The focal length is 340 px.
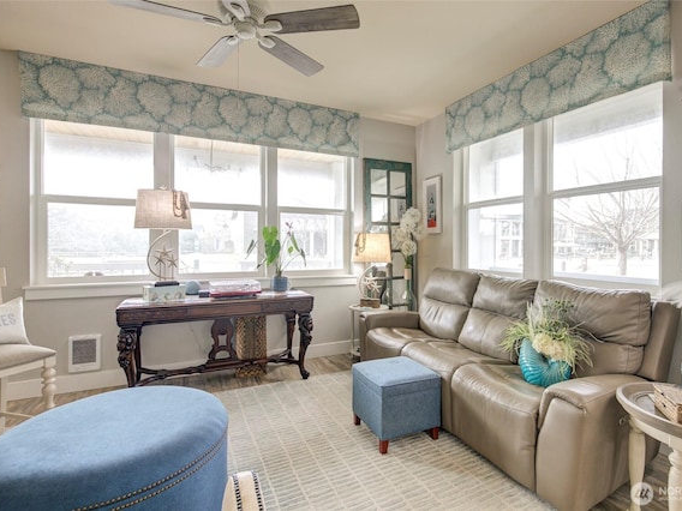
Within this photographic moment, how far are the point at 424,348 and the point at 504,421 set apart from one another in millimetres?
858

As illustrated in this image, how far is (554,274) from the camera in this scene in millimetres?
2823

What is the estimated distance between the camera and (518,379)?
80.0 inches

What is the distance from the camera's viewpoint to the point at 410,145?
4445 millimetres

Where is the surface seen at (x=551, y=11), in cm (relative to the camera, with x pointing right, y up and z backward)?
(140, 162, -217)

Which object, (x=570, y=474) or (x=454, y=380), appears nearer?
(x=570, y=474)

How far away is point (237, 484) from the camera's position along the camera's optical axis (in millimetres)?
1698

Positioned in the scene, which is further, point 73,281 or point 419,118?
point 419,118

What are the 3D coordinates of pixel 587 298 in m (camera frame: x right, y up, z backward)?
(1.56, -0.27, -2.05)

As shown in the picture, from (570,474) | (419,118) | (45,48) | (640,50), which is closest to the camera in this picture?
(570,474)

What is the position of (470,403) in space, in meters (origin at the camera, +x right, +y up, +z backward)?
(0.79, -0.90, -2.01)

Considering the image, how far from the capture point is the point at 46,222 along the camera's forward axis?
3.09 meters

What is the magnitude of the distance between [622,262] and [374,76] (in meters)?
2.57

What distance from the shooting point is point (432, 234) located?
4.16 meters

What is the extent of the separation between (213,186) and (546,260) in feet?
10.9

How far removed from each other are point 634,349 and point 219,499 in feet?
7.29

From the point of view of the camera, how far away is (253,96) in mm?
3598

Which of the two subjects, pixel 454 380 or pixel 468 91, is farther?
pixel 468 91

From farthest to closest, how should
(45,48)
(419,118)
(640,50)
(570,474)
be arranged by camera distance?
(419,118) > (45,48) > (640,50) > (570,474)

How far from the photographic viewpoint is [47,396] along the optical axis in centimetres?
235

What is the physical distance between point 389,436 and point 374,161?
314cm

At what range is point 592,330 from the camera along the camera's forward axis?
1973 millimetres

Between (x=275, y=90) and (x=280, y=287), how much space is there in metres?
2.02
